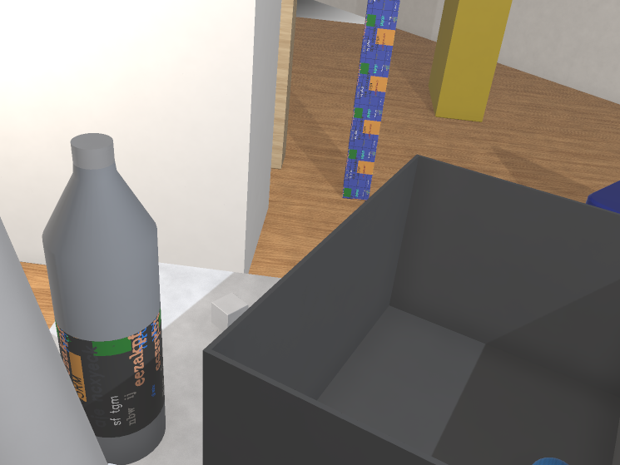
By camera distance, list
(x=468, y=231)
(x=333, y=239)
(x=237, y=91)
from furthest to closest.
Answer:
(x=237, y=91) → (x=468, y=231) → (x=333, y=239)

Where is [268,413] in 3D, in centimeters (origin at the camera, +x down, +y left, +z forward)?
(11.8, 2.7, 40.5)

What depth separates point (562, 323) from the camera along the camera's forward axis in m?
0.715

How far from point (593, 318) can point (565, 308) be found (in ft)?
0.100

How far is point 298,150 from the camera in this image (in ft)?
8.826

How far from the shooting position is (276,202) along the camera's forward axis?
7.493 feet

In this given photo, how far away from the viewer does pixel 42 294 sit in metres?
1.721

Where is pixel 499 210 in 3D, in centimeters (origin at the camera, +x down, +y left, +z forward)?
(-2.5, -21.1, 69.3)

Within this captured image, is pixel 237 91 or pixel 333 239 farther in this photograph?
pixel 237 91

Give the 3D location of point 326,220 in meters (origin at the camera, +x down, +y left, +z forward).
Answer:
(-0.044, -0.059, 2.209)

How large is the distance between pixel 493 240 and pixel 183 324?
1.251 ft

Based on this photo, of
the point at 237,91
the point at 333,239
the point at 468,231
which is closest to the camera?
the point at 333,239

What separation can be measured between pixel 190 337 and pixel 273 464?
33.9 cm

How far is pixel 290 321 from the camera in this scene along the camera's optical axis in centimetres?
52.6

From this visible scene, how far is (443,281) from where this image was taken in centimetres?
76.9

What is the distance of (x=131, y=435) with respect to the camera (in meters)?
0.569

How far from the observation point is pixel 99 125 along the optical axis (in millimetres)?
1581

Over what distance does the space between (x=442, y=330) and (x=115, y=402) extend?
0.422 meters

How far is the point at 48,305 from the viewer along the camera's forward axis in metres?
1.682

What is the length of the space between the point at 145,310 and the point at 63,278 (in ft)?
0.234

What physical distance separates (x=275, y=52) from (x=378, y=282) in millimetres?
1290
